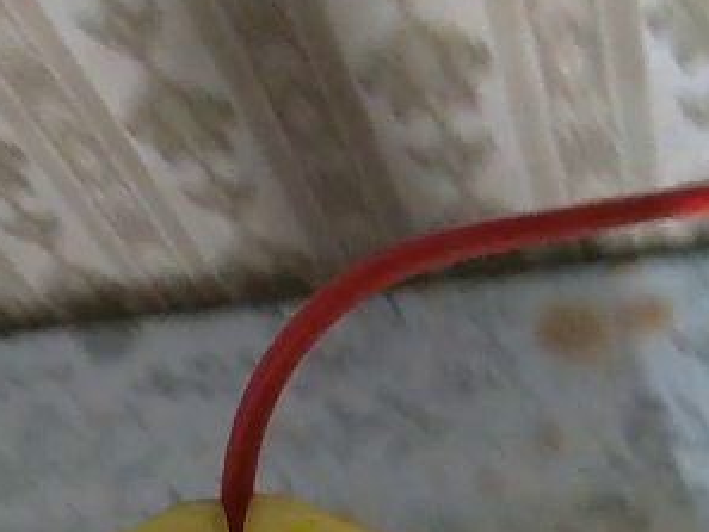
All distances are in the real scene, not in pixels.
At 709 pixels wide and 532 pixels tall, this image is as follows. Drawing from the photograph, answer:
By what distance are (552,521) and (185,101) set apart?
0.291 m

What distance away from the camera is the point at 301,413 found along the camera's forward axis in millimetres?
572

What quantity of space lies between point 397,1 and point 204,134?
0.143 m

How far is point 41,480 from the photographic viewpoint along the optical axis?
595 mm

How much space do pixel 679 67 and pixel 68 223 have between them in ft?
1.232

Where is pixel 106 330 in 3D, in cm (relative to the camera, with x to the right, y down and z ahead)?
(-17.9, 4.6, 66.0)

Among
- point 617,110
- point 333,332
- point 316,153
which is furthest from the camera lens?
point 333,332

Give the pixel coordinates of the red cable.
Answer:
(407, 258)

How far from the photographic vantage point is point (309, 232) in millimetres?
591

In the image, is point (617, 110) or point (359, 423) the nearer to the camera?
point (617, 110)

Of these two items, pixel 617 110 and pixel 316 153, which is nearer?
pixel 617 110

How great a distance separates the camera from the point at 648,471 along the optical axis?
49.5cm

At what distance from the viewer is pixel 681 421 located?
1.659 feet

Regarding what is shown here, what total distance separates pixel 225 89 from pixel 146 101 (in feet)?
0.155

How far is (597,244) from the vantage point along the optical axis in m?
0.580

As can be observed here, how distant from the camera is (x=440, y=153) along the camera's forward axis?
0.531 meters

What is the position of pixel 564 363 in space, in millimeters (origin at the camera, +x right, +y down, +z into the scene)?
(114, 53, 543)

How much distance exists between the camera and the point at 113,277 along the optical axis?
2.108ft
